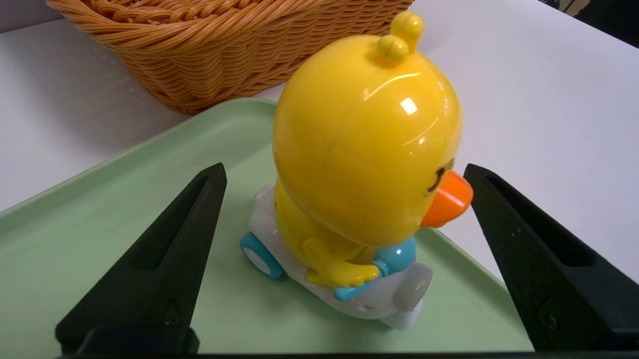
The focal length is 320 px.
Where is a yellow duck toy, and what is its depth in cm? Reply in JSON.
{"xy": [367, 131], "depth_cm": 7.3}
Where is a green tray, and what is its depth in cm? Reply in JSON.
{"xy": [70, 230], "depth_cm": 16.1}
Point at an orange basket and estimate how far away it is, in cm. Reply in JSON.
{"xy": [207, 50], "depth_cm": 14.9}
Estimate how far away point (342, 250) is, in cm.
11.2
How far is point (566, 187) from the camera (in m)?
0.224
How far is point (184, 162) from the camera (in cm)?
19.3
